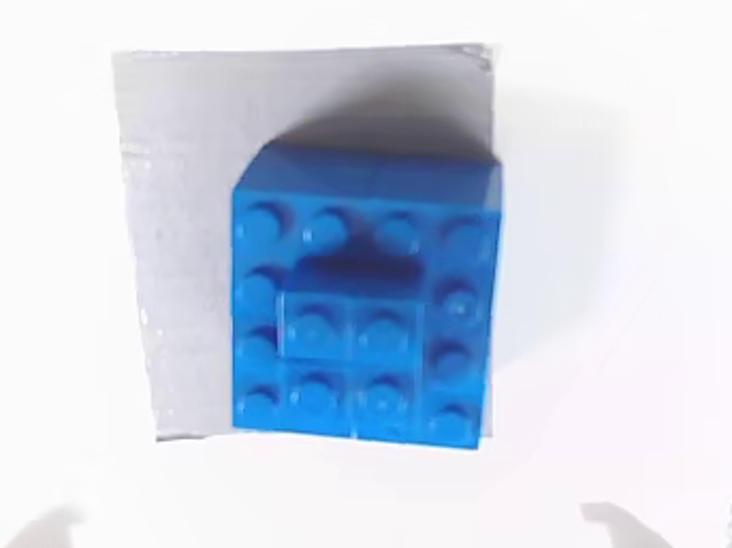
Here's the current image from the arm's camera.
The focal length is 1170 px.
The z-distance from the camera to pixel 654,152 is 147 mm.
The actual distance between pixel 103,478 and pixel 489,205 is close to 81 mm.
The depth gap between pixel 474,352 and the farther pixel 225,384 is 27 mm.
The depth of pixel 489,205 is 137 mm.
